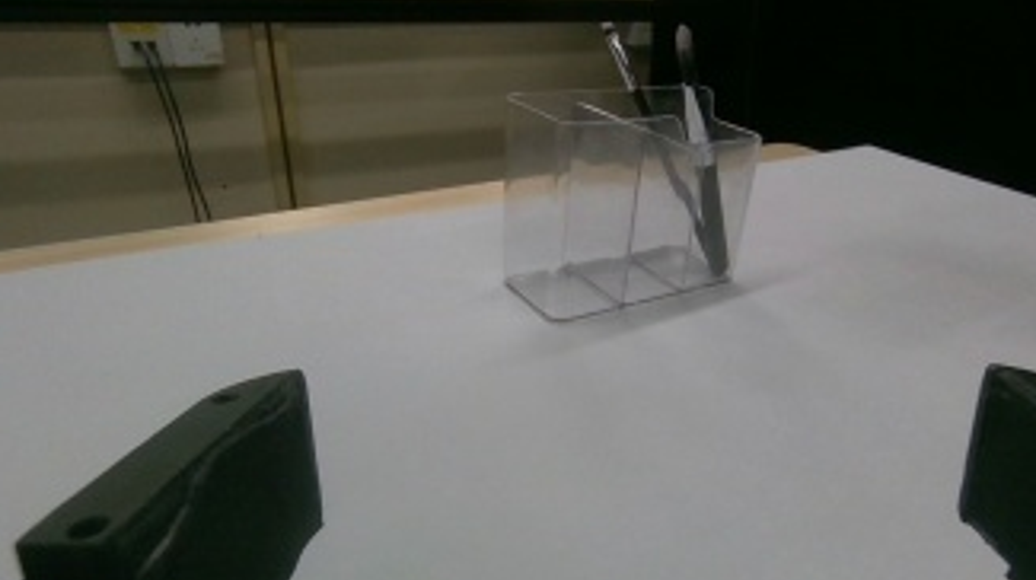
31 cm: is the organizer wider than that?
no
